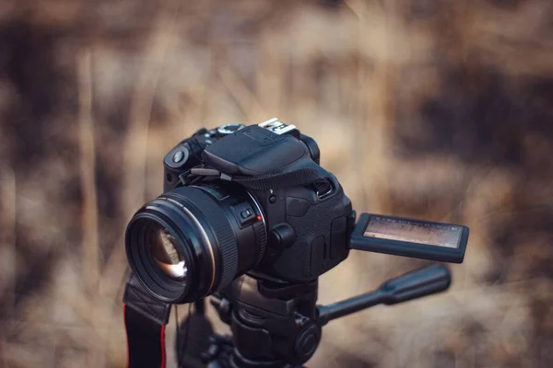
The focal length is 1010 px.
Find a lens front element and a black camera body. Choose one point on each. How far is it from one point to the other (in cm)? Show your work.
Lens front element: at (167, 253), depth ≈ 72.1 cm
Black camera body: at (276, 197), depth ≈ 71.3 cm
Offset in the image plane ≈ 8.8 cm
Depth offset = 72.1 − 71.3 = 0.8 cm
Straight-line distance = √(offset in the image plane² + depth offset²) = √(8.8² + 0.8²) = 8.8 cm
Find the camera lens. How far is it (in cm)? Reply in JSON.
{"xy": [195, 240], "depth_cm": 66.9}
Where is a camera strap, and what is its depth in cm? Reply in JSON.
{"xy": [264, 178], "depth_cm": 69.9}
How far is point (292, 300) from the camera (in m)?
0.75
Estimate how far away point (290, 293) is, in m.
0.74
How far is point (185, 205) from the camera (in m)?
0.68
